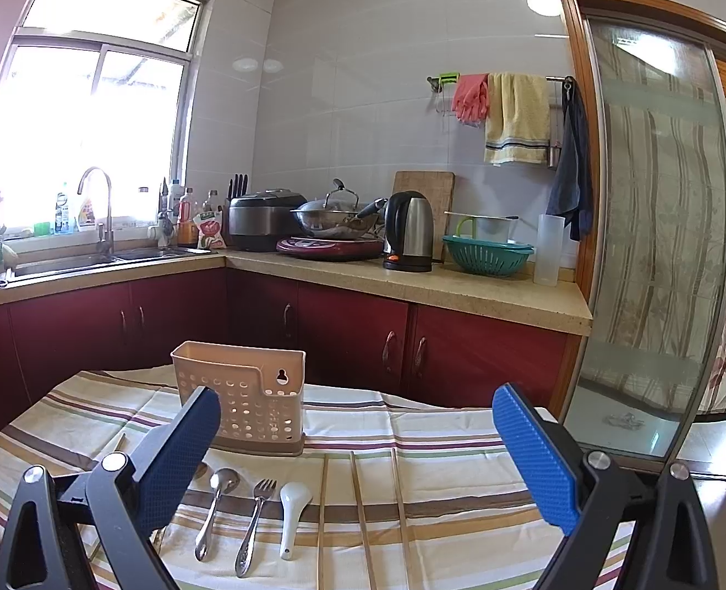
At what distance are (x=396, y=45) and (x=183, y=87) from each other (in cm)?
113.6

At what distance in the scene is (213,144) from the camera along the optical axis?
1.562 meters

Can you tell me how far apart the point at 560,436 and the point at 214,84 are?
6.620ft

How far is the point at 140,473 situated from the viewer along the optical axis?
6.3cm

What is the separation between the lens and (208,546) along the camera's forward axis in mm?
255

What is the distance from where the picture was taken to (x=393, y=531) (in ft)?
1.024

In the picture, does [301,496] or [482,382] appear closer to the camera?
[301,496]

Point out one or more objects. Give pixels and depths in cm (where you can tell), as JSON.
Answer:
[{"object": "steel spoon", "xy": [214, 509], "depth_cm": 31.0}, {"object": "beige perforated utensil holder", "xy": [249, 396], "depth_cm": 40.8}, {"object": "striped tablecloth", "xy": [447, 498], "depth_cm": 36.6}, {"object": "fork", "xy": [253, 525], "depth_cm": 30.0}, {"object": "white ceramic spoon", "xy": [291, 517], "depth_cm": 31.1}, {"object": "glass sliding door", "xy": [656, 250]}]

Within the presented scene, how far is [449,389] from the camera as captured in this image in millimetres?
773

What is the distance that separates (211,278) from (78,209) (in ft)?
2.517

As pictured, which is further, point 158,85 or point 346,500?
point 158,85

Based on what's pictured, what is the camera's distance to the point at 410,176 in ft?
4.233

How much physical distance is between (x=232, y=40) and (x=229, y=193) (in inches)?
40.56

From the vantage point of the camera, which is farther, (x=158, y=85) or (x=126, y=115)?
(x=158, y=85)

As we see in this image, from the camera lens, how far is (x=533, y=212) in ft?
3.537

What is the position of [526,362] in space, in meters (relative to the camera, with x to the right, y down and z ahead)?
(0.358, 0.147, 0.667)

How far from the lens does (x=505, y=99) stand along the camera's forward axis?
3.121ft

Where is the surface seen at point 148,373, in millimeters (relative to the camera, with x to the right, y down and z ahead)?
(-481, 178, 635)
